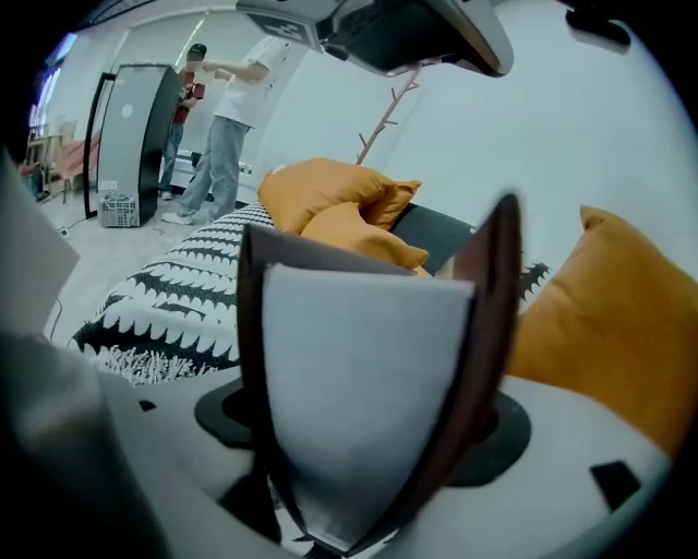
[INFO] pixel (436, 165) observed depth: 0.56 m
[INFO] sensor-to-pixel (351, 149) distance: 1.32 m
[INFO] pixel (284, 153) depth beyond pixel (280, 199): 0.93 m
